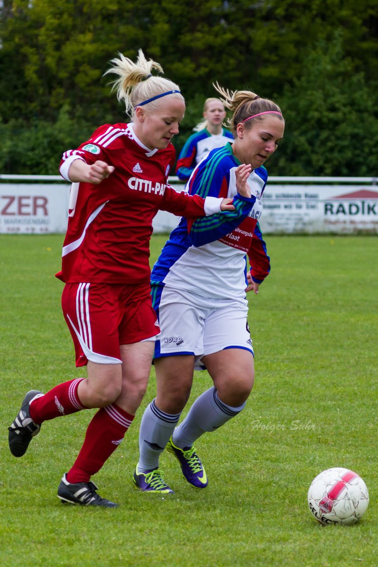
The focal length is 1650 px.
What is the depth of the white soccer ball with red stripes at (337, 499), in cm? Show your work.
Edge pixels: (307, 496), (369, 496)
True size ≈ 25.5 cm
Size in pixels = 369 − 307 = 62 px
Depth = focal length × true size / size in pixels = 1650 × 25.5 / 62 = 678.6 cm
